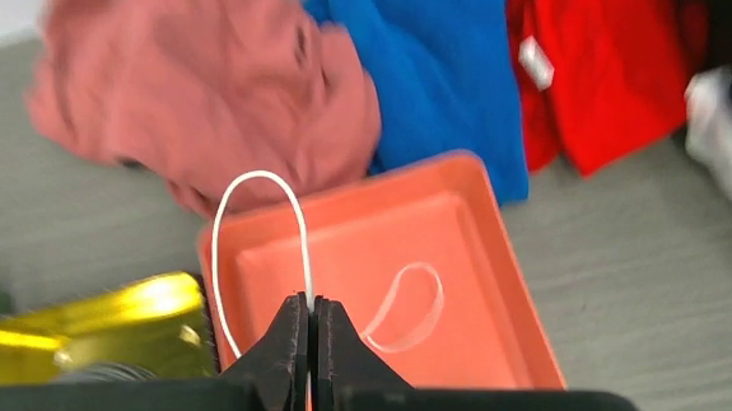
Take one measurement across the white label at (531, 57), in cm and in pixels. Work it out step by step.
True size: about 3.1 cm
Edge pixels: (522, 42), (549, 85)
Apparent size = sqrt((549 - 522)^2 + (85 - 42)^2) = 51 px
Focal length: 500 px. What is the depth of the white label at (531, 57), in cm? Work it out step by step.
Distance from the camera = focal length * true size / apparent size = 500 * 3.1 / 51 = 30.4 cm
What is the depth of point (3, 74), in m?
0.453
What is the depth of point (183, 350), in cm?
35.5
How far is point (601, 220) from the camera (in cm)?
33.7
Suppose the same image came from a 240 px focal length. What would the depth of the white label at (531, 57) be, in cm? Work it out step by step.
Distance from the camera = focal length * true size / apparent size = 240 * 3.1 / 51 = 14.6 cm
